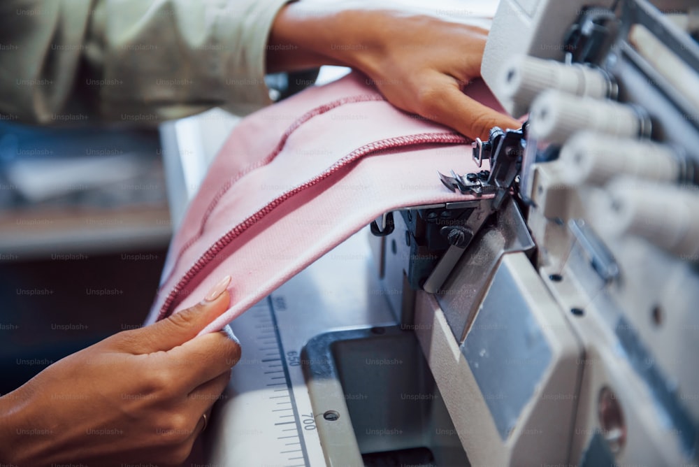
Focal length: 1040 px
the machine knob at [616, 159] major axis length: 55mm
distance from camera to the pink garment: 703mm
